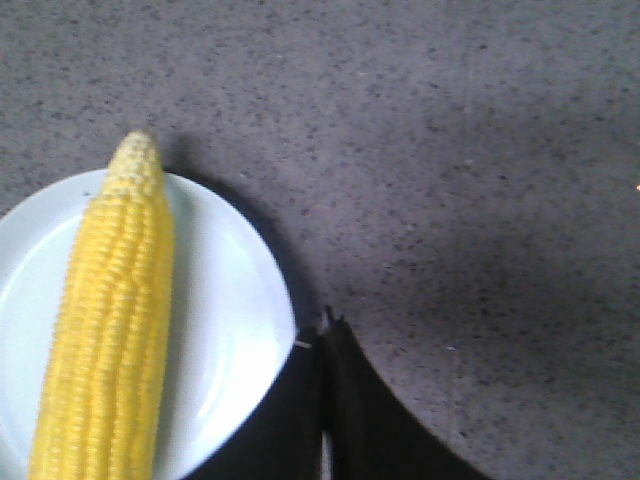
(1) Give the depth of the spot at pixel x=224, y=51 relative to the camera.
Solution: About 26.5 cm
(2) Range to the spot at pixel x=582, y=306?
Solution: About 22.1 cm
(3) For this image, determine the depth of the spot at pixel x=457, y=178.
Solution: About 23.7 cm
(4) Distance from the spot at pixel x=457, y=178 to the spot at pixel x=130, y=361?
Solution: About 16.7 cm
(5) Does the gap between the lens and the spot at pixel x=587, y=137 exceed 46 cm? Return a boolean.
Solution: False
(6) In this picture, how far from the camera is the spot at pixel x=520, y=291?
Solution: About 22.6 cm
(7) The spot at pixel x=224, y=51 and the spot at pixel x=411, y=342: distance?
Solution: About 17.9 cm
